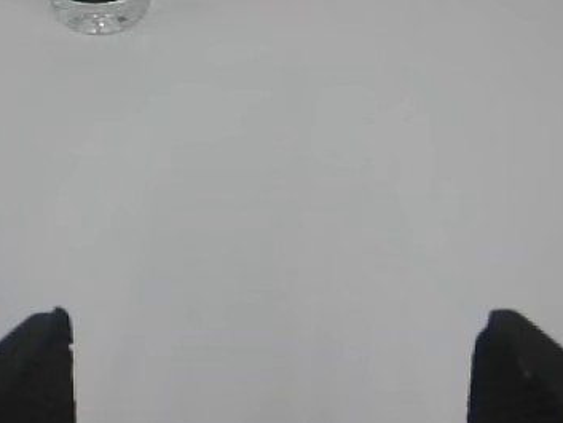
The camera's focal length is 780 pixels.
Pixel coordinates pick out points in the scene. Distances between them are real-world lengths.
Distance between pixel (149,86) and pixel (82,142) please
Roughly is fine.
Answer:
6cm
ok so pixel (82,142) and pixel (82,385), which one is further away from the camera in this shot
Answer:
pixel (82,142)
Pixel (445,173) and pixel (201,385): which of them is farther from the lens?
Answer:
pixel (445,173)
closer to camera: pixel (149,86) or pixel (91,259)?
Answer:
pixel (91,259)
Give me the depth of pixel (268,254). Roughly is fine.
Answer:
41cm
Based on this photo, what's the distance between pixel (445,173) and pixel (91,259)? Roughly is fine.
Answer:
20cm
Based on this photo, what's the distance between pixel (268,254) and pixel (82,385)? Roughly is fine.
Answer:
11cm
